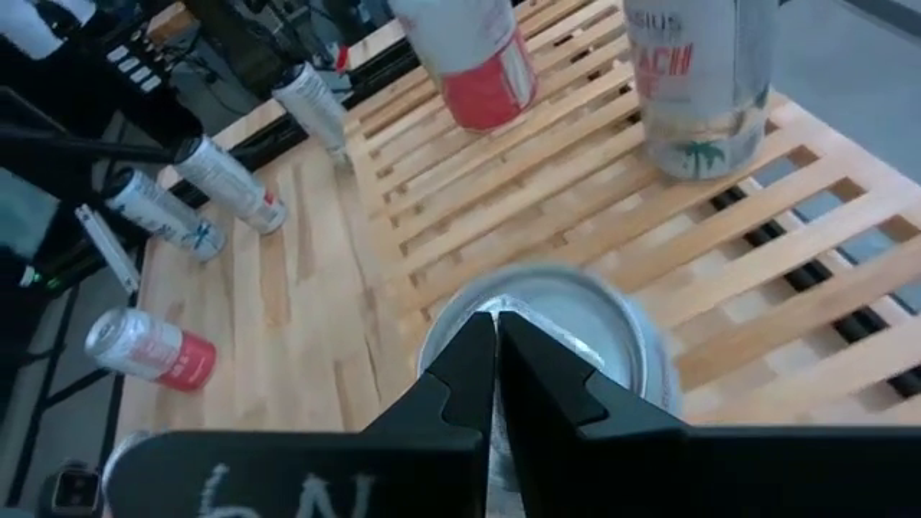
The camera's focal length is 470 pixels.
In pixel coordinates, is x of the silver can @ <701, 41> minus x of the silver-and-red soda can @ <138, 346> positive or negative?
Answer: Positive
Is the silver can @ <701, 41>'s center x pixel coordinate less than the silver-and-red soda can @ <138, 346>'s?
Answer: No
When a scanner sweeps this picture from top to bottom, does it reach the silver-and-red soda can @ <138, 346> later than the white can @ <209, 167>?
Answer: Yes
